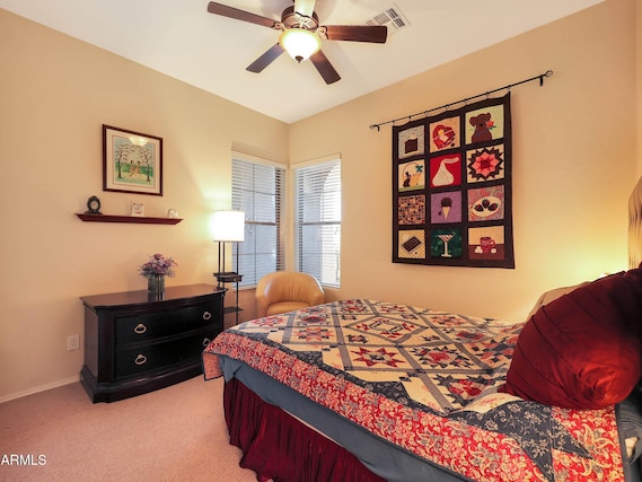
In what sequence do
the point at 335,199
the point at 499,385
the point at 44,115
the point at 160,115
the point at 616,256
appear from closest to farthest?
the point at 499,385, the point at 616,256, the point at 44,115, the point at 160,115, the point at 335,199

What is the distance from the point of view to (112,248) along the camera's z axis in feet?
8.86

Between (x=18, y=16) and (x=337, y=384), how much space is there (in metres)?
3.46

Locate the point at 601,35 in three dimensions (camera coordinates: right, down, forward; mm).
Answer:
(1955, -1426, 2010)

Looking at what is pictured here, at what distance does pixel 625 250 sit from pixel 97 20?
13.8 ft

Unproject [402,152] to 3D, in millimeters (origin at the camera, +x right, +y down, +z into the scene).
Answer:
(836, -901, 3003)

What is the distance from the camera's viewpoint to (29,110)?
7.63 feet

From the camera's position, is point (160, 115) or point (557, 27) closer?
point (557, 27)

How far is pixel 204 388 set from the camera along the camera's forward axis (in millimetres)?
2482

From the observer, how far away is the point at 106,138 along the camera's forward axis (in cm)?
265

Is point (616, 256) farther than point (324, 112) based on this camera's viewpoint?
No

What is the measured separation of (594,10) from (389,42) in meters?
1.41

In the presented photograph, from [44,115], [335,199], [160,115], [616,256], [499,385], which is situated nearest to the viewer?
[499,385]

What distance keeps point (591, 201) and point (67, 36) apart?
4.30 m

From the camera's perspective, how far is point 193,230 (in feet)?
10.7

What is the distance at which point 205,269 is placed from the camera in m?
3.35

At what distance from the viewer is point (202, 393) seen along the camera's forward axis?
2406 millimetres

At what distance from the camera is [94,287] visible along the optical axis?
8.56ft

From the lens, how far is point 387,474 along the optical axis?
1052mm

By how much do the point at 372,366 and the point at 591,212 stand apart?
2.01 m

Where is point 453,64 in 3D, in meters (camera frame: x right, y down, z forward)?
(1.22, -1.63, 2.70)

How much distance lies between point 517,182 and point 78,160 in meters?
3.66

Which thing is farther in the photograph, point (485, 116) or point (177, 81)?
point (177, 81)
